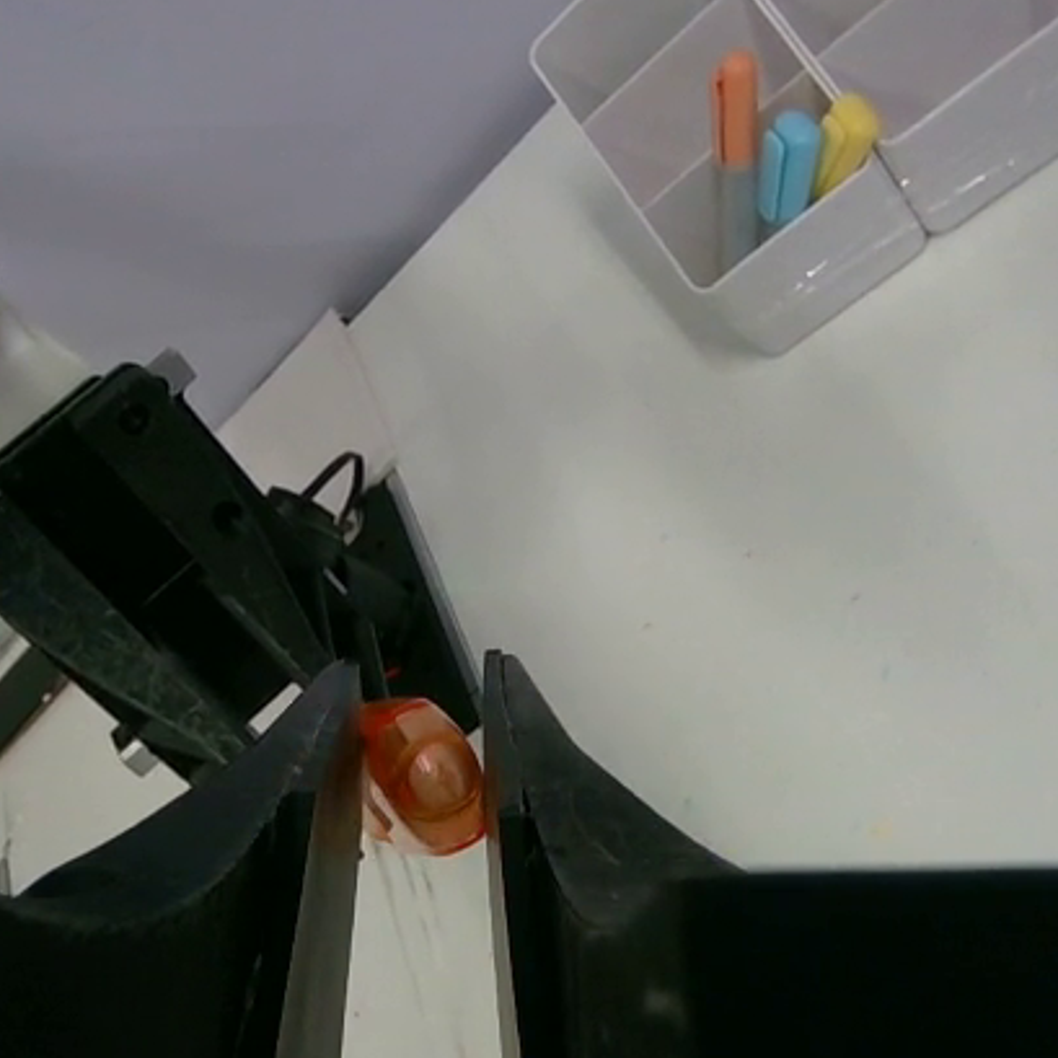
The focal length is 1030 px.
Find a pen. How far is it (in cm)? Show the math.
Location: (735, 73)
Edges: (734, 53), (734, 265)
Size in the image = 265 − 53 = 212 px
Real size ≈ 9.2 cm
Distance from the camera = focal length × real size / size in the image = 1030 × 9.2 / 212 = 44.7 cm
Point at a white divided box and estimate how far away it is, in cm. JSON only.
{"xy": [966, 21], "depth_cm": 43.3}
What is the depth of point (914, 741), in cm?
40.7
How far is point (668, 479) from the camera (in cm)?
53.1
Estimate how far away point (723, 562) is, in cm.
49.3
